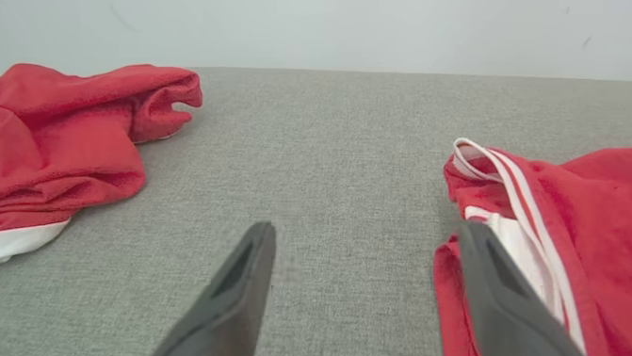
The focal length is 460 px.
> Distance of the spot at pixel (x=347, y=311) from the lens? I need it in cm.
approx. 19.7 cm
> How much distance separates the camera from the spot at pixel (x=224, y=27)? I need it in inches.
approx. 23.4 in
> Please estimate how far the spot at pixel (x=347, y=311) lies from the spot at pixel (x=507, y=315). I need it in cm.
approx. 12.7 cm
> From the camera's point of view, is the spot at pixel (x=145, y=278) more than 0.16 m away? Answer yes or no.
yes
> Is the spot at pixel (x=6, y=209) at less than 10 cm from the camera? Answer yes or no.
no
